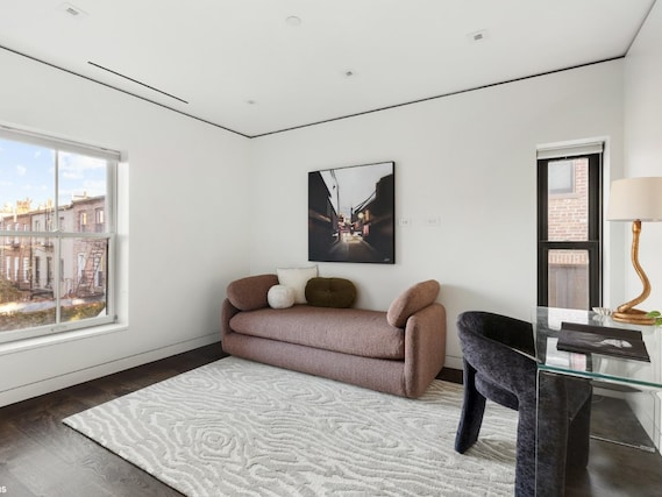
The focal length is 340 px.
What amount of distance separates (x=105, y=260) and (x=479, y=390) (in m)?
3.43

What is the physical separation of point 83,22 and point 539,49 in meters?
3.17

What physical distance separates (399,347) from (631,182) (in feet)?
5.76

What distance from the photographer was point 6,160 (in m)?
2.75

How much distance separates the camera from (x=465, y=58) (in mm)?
2627

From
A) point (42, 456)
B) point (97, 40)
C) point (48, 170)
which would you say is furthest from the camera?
point (48, 170)

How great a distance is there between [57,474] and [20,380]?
1.25 meters

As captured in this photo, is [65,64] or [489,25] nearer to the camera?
[489,25]

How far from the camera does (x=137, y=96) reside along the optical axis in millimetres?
3406

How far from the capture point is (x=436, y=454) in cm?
193

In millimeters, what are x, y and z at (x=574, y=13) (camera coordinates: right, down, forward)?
(1527, -1474, 2091)

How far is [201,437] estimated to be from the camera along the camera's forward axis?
7.07 feet

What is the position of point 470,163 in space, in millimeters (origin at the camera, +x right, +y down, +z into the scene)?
(1308, -793, 3151)

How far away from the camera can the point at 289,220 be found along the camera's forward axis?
4.32 metres

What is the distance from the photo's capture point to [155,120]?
3569 millimetres

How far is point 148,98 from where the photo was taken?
11.4 feet

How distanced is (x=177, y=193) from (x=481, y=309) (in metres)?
3.32

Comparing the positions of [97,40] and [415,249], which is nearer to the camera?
[97,40]

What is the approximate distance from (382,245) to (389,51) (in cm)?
179

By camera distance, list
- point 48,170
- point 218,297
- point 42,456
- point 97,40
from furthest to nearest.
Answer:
point 218,297, point 48,170, point 97,40, point 42,456

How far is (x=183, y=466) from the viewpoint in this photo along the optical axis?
1883 mm

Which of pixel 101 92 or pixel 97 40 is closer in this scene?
pixel 97 40

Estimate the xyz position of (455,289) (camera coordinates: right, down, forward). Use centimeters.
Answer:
(119, 39, 322)
